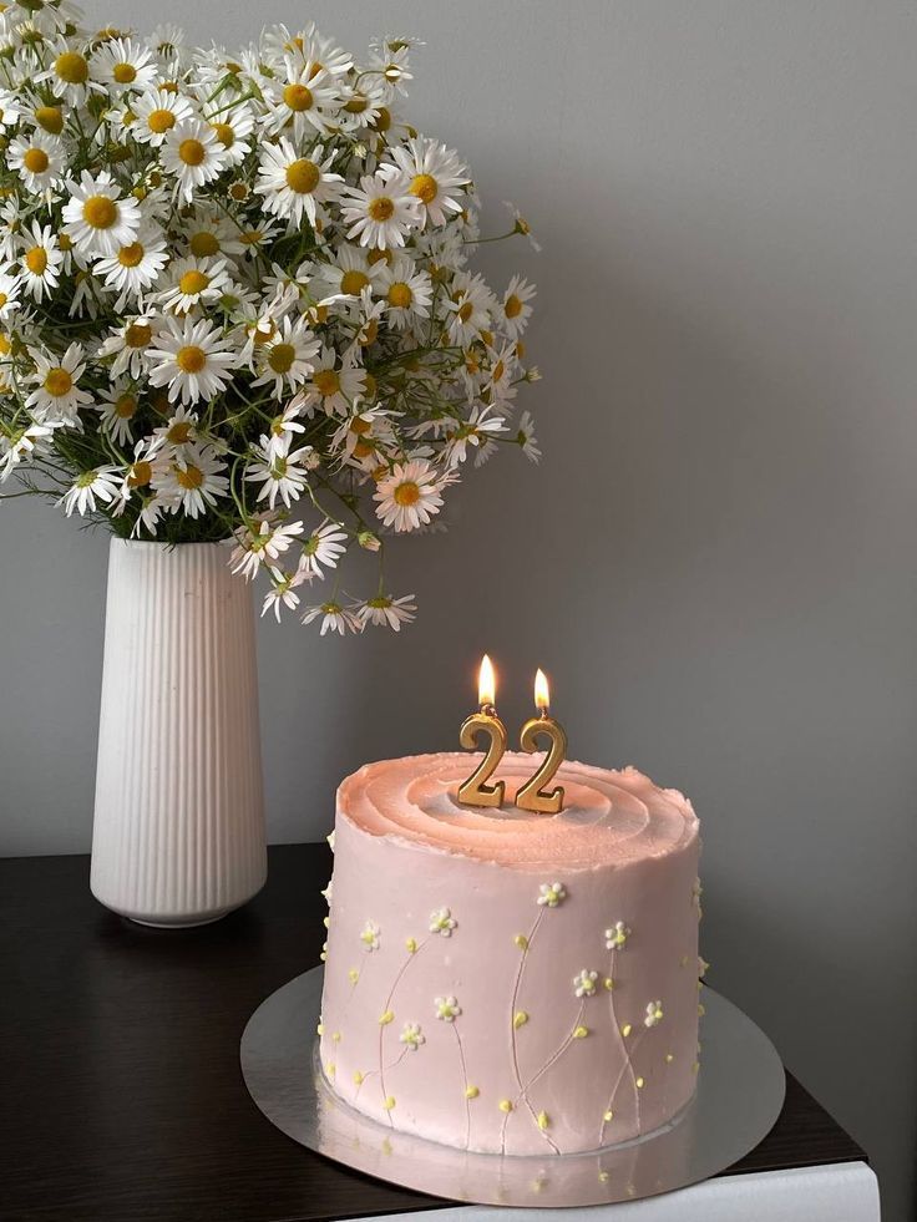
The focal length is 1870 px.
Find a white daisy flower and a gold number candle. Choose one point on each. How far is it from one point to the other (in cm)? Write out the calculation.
White daisy flower: at (191, 360), depth ≈ 84.5 cm
Gold number candle: at (494, 746), depth ≈ 86.3 cm
Gap across the image ≈ 22.4 cm
Depth gap = 86.3 - 84.5 = 1.8 cm
Distance = √(gap across the image² + depth gap²) = √(22.4² + 1.8²) = 22.5 cm
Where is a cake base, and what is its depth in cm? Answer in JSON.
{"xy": [516, 1177], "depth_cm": 78.4}
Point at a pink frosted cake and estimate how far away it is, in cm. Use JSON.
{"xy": [511, 956], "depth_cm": 79.3}
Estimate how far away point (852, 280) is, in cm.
118.8
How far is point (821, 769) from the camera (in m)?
1.236
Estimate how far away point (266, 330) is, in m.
0.837
